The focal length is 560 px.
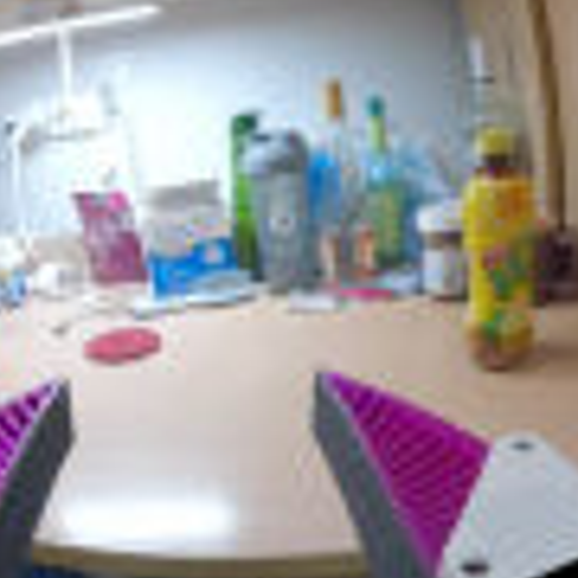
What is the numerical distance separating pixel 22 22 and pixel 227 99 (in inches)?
16.25

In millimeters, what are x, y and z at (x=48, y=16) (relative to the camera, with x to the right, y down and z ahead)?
(-319, -360, 638)

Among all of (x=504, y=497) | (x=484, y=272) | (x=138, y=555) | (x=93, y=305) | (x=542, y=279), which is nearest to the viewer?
(x=504, y=497)

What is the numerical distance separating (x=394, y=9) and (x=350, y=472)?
98.4 centimetres

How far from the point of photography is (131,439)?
1.493 ft

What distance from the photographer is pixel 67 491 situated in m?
0.381

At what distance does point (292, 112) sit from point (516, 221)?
25.08 inches

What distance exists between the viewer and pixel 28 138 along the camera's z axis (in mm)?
1003

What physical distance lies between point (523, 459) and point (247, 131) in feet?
2.467

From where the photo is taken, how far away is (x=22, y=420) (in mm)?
122

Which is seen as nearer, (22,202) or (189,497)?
(189,497)

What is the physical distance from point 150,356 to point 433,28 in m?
0.764

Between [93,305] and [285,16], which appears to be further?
[285,16]

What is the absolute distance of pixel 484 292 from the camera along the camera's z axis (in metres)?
0.477

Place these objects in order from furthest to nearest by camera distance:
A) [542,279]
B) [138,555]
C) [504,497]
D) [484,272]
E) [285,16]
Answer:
1. [285,16]
2. [542,279]
3. [484,272]
4. [138,555]
5. [504,497]

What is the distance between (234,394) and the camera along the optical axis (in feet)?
1.727

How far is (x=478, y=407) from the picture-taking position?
44.6cm

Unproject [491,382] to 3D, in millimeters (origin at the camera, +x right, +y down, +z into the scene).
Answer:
(184, 91, 482)

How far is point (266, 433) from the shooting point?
456 mm

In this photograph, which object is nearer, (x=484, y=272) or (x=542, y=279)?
(x=484, y=272)

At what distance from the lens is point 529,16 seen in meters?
0.595

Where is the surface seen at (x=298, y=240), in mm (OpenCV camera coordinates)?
(13, -64, 754)

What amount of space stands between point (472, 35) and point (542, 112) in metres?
0.262
